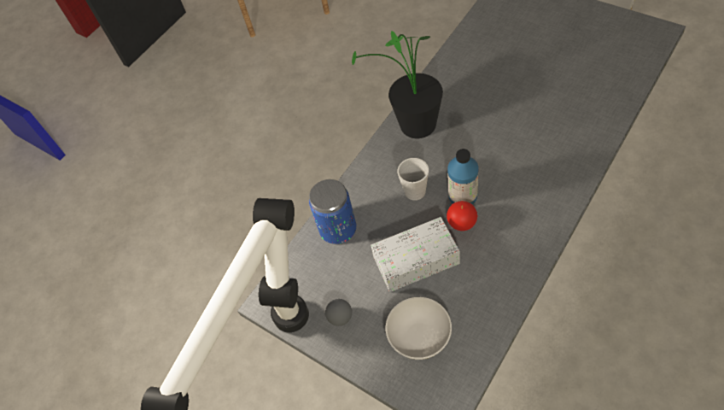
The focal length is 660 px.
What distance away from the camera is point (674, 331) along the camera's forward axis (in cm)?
216.3

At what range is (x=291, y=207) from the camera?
1.264 m

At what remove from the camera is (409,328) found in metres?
1.369

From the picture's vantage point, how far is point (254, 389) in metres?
2.235

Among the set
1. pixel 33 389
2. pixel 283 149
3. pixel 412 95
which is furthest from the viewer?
pixel 283 149

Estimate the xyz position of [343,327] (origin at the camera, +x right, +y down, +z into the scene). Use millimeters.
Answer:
(-39, 259, 1392)

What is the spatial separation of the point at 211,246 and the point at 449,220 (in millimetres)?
1369

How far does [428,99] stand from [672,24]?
73.0cm

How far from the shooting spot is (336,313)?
135.4 cm

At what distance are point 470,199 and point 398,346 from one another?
38.1cm

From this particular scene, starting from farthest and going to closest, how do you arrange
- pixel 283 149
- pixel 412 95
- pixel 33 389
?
pixel 283 149 → pixel 33 389 → pixel 412 95

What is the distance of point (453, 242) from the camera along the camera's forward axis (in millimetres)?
1404

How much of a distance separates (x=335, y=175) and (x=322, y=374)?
829 millimetres

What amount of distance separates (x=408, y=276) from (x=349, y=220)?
0.594 feet

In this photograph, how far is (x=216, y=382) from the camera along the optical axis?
226.7 cm

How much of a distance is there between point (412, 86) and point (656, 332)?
4.150 feet

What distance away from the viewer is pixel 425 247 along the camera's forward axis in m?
1.405

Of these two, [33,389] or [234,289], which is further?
[33,389]

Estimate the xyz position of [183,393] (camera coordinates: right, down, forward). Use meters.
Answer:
(-0.323, 0.340, 1.187)

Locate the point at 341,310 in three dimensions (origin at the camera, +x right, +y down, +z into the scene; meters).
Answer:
(-0.041, 0.217, 1.356)

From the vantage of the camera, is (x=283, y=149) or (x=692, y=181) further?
(x=283, y=149)

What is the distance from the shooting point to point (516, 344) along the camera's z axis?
2.206 meters
